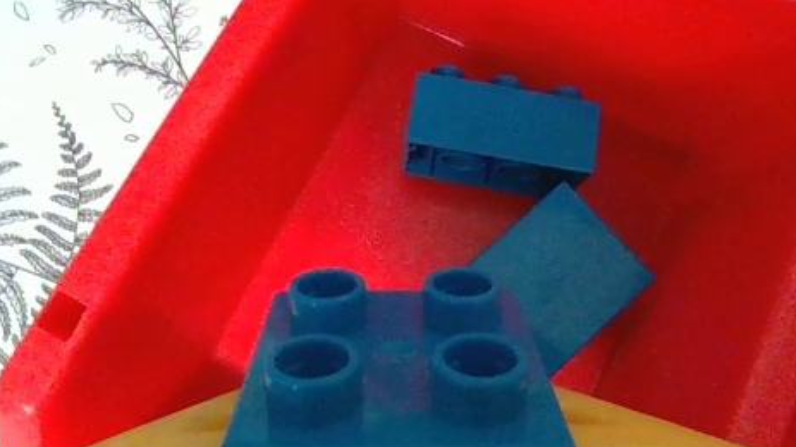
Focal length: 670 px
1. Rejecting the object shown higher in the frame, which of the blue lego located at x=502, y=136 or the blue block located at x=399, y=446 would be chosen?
the blue block
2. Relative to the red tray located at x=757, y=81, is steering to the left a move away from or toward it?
away from
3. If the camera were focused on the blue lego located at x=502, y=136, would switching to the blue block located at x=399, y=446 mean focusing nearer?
yes
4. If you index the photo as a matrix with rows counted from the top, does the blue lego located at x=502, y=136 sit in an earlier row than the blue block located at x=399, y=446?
yes
